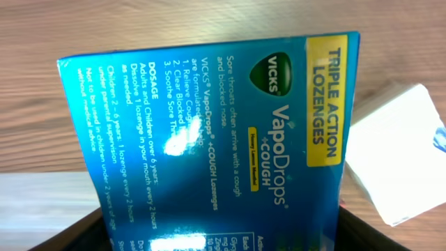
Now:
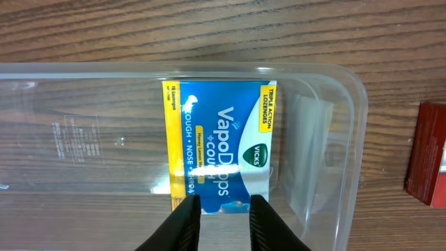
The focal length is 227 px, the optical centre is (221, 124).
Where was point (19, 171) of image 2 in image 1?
out of view
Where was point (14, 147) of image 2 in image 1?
out of view
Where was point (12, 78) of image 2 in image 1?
out of view
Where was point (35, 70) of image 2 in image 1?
out of view
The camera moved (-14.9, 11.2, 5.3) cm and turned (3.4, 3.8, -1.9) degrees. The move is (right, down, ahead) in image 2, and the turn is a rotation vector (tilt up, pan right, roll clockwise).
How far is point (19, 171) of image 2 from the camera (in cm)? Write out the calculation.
Same point in image 1: out of view, so can't triangulate
Depth by eye ≈ 21.8 cm
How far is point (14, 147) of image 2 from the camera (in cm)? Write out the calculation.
Same point in image 1: out of view, so can't triangulate
Depth by eye ≈ 21.1 cm
